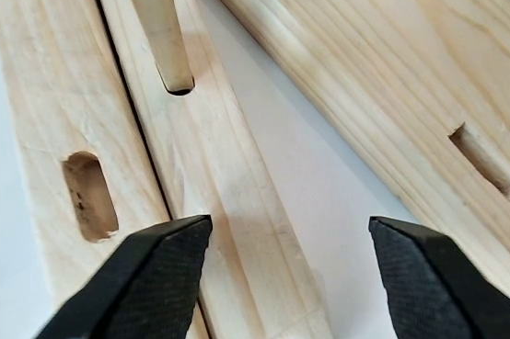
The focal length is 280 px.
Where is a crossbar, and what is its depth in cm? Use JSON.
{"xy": [161, 29], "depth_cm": 8.8}
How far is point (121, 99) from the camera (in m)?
0.110
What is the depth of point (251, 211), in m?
0.105
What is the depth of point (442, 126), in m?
0.125
